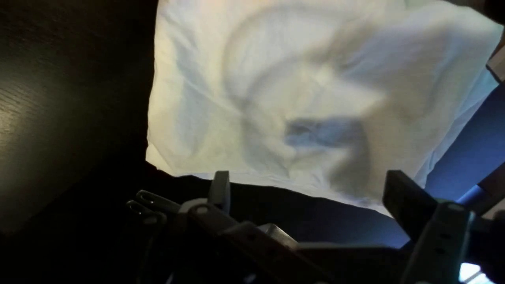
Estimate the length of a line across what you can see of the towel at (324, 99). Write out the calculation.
Physical size ≈ 37.2 cm
Opposite edges: (153, 84), (473, 113)
Apparent size = sqrt((473 - 153)^2 + (113 - 84)^2) = 321 px
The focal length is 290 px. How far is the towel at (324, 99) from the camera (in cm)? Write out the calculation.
Depth = focal length * physical size / apparent size = 290 * 37.2 / 321 = 33.6 cm
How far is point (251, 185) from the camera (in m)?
0.38
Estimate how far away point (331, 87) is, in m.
0.32
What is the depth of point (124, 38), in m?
0.28
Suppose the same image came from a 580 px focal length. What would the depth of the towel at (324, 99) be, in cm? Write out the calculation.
Depth = focal length * physical size / apparent size = 580 * 37.2 / 321 = 67.2 cm
